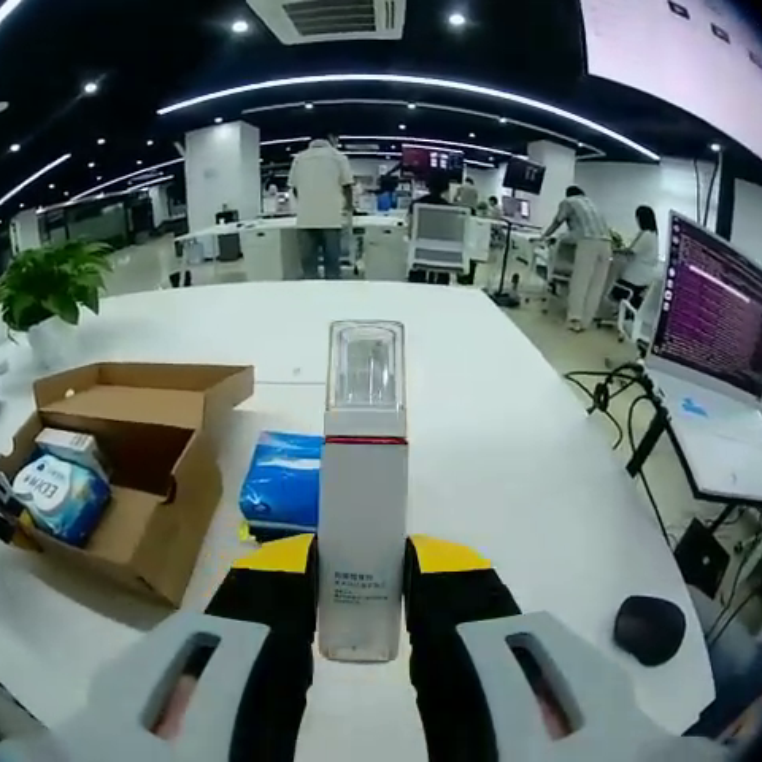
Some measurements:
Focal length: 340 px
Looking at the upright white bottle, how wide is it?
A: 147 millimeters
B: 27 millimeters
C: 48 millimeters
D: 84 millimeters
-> B
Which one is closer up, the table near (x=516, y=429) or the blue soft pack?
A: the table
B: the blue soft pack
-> B
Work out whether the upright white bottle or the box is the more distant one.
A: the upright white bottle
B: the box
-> B
